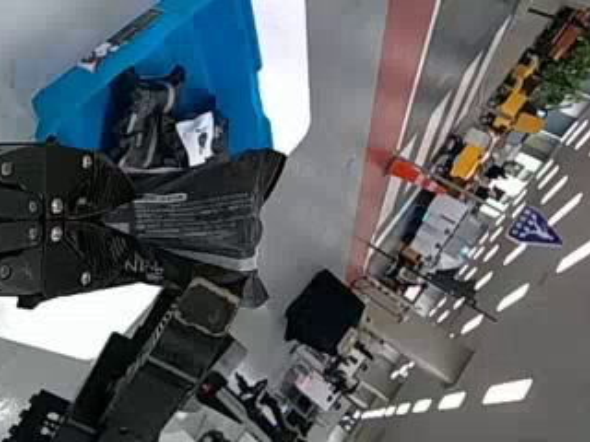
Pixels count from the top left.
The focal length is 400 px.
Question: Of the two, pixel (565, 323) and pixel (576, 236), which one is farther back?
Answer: pixel (576, 236)

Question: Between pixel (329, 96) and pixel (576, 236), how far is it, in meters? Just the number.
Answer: 4.79

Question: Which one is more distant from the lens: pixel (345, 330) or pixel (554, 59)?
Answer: pixel (554, 59)

